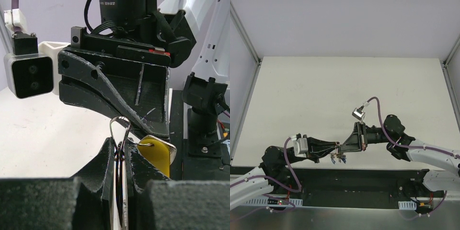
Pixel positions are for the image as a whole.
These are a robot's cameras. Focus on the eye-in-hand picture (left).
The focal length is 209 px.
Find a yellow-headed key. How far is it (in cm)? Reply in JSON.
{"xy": [156, 154], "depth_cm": 13.4}
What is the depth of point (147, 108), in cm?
15.9
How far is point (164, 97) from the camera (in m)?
0.169
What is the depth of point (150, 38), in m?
0.259
